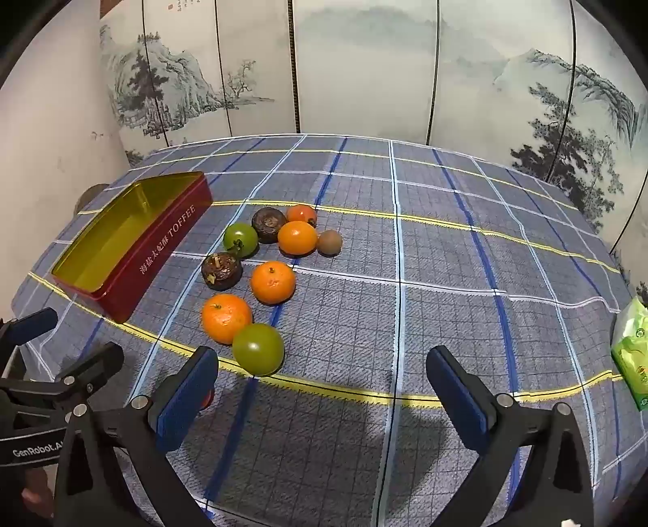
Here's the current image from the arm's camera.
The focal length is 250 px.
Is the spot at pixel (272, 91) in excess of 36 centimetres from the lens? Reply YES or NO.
YES
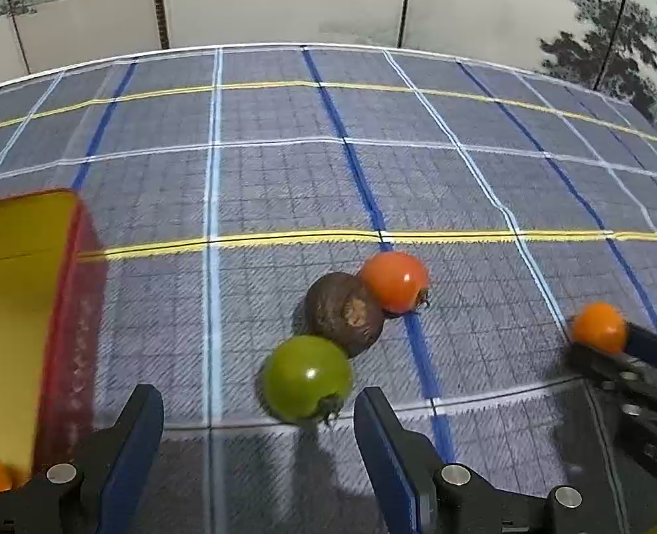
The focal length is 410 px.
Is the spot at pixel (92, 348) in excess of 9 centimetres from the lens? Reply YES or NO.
YES
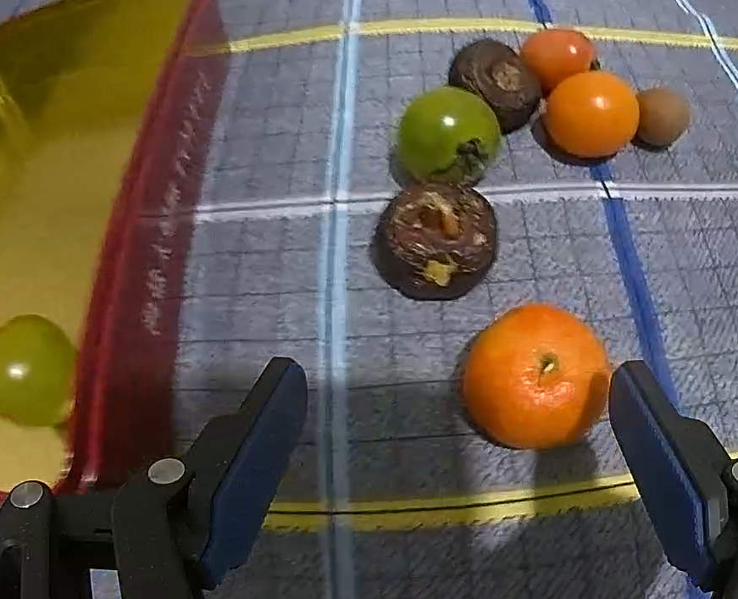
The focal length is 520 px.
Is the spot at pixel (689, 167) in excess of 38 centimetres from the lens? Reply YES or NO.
NO
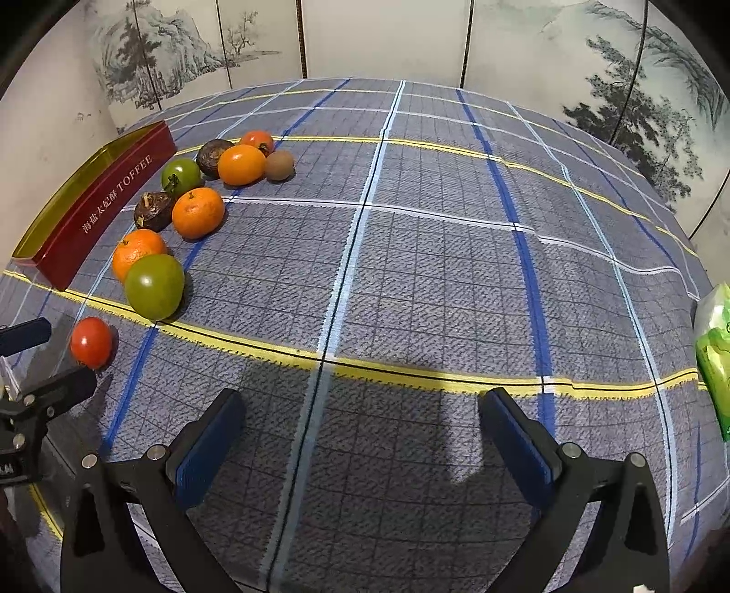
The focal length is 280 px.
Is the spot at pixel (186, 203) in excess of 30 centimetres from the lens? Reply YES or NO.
NO
